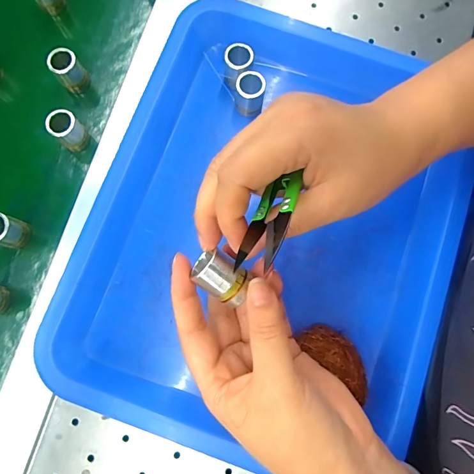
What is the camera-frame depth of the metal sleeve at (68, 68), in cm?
30.4
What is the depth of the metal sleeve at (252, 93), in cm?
28.8
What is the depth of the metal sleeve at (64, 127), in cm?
29.4
